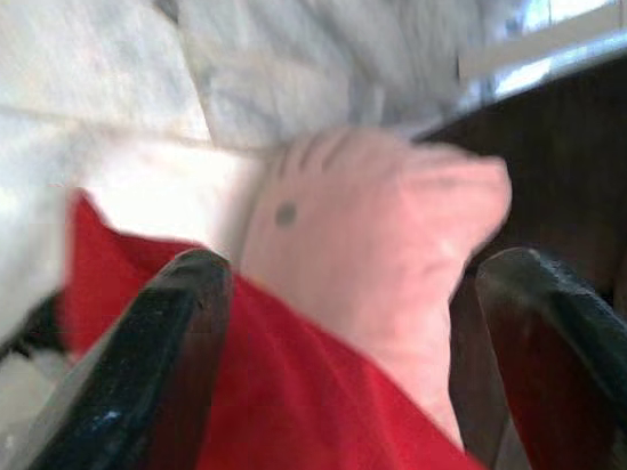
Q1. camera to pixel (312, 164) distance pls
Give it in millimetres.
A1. 576

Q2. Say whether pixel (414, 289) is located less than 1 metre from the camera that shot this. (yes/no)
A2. yes

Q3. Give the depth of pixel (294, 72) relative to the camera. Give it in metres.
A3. 0.703

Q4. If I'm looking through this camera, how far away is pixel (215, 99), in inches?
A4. 25.3

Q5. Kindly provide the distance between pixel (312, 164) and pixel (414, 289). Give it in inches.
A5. 8.2

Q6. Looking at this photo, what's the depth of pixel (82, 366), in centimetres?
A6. 6.1

